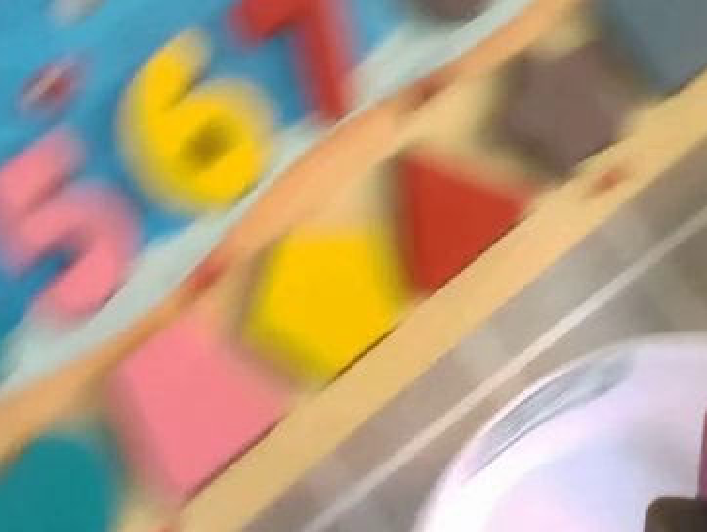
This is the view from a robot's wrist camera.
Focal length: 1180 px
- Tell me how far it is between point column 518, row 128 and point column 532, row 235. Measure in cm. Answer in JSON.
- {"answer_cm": 3}
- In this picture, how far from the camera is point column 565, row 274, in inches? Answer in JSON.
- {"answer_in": 12}
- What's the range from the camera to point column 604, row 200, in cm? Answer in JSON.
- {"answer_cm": 31}
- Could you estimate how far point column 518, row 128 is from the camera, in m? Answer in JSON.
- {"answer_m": 0.30}
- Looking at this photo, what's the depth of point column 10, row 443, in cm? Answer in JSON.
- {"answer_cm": 28}
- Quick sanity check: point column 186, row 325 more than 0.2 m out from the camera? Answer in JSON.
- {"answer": true}
